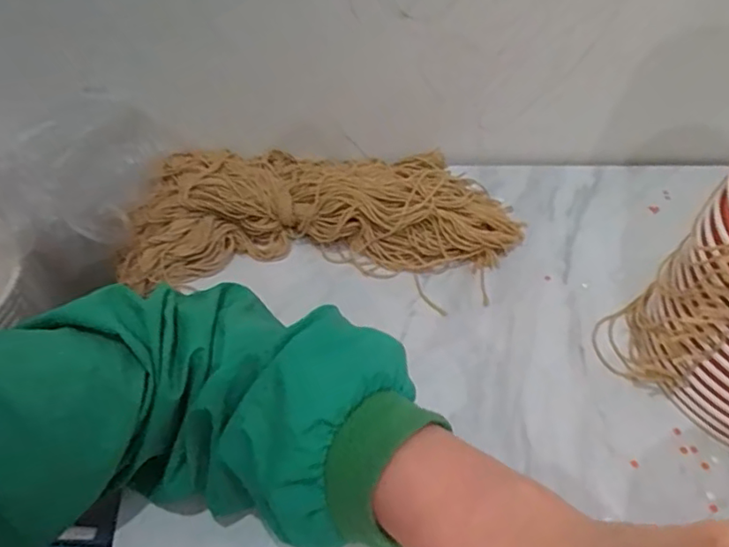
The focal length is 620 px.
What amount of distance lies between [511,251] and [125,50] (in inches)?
14.65

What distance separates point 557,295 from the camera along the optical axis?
0.493m

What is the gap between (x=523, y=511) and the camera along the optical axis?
0.240m

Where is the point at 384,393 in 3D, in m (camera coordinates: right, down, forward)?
(0.010, 0.058, 0.301)

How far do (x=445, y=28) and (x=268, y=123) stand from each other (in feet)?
0.633

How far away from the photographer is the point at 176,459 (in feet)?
1.090

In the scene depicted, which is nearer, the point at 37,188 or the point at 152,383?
the point at 152,383

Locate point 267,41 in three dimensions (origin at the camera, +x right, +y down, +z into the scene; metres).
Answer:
(-0.086, -0.206, 0.553)

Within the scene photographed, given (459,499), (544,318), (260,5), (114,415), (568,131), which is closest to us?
(459,499)

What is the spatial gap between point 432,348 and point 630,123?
1.002 ft

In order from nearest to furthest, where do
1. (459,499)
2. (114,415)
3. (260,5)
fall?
(459,499) → (114,415) → (260,5)

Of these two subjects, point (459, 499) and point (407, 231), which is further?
point (407, 231)

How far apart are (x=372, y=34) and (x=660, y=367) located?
1.116 ft

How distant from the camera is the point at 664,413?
424 mm

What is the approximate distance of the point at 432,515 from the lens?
0.253m

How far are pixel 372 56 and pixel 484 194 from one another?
0.503 ft

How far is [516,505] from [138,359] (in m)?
0.198

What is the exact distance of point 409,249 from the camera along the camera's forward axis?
19.63 inches

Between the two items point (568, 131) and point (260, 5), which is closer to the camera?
point (260, 5)

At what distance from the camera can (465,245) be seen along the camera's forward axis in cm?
49.7

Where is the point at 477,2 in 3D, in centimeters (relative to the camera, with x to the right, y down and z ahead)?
(8.9, -21.4, 49.1)

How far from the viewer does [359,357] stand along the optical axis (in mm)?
307

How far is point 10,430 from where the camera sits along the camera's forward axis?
0.881ft
